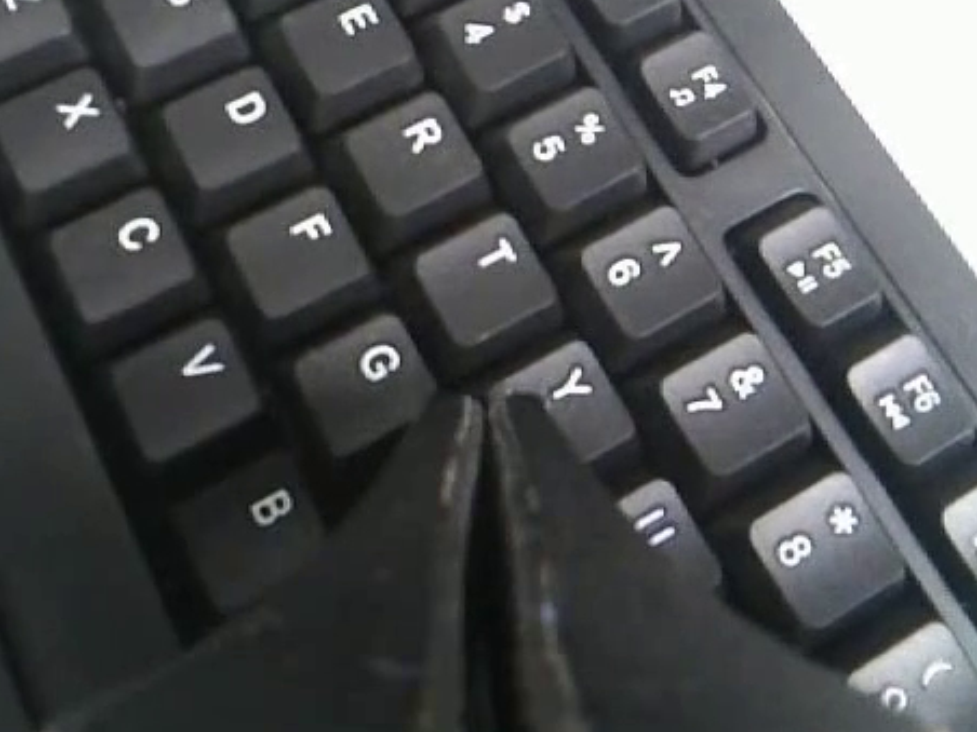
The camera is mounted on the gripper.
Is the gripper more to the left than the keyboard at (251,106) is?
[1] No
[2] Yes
1
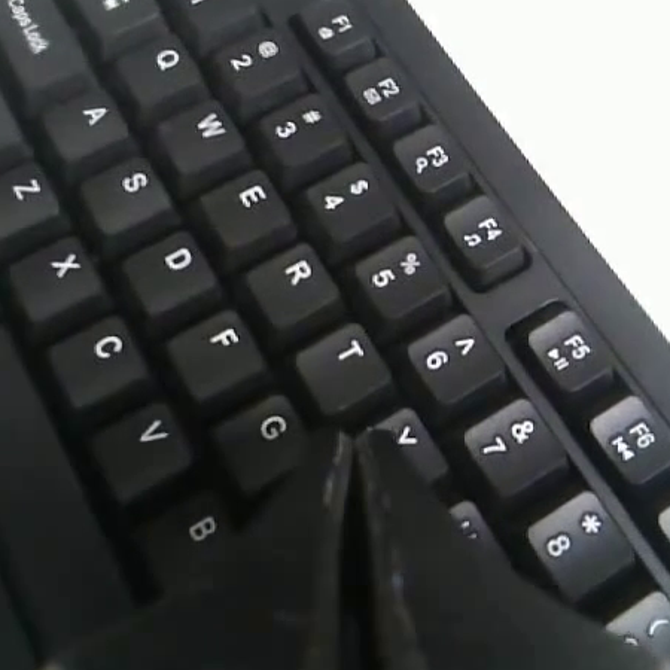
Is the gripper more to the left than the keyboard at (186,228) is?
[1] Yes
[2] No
2
